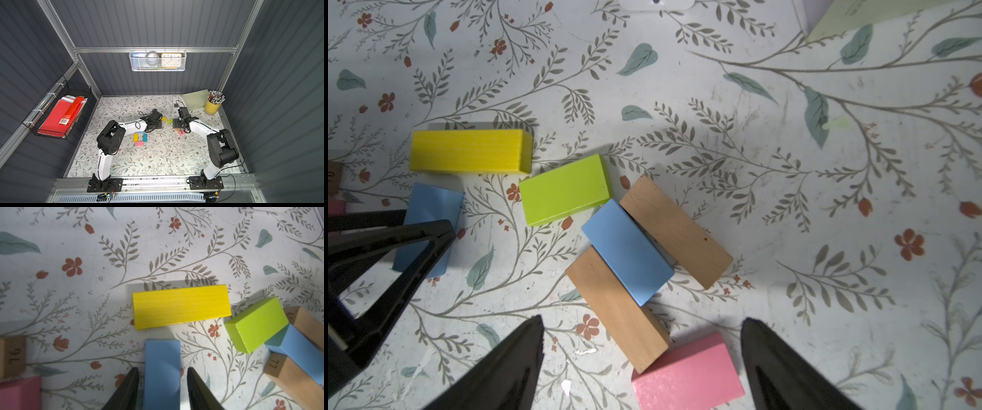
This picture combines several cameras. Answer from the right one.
To line the hand up with the pink rectangular wooden block seen at (687, 373), how far left or right, and how far up or down? Reply in plain English. Answer: Needs 0.024 m to the right and 0.058 m down to point at the pink rectangular wooden block seen at (687, 373).
Quick check: fingertips to the plain tan wooden block seen at (617, 309), along the approach axis, how far? Reply in plain English. Answer: 0.039 m forward.
Please say whether the plain tan wooden block seen at (617, 309) lies to the right of the robot's hand. Reply YES or NO. Answer: NO
How far in front of the end effector tip, along its axis, is the pink rectangular wooden block seen at (687, 373)? Reply in plain English. Answer: Approx. 0.017 m.
